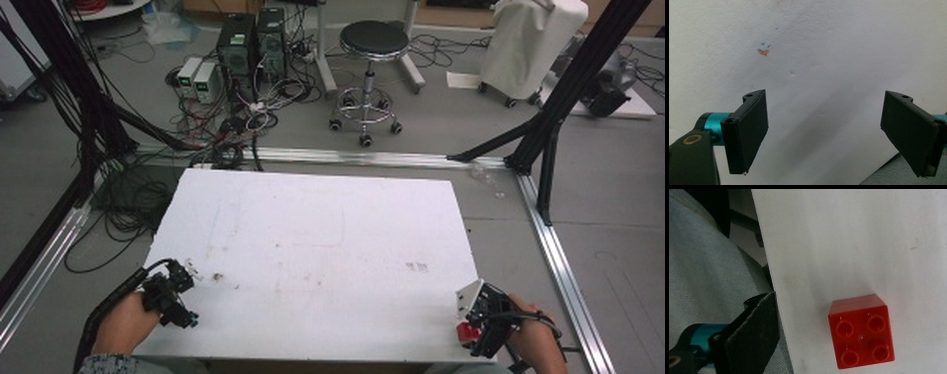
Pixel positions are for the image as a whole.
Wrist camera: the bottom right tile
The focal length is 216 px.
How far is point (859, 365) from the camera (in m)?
0.114
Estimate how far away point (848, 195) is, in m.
0.140
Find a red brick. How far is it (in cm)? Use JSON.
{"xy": [860, 331], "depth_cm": 11.2}
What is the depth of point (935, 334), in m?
0.154
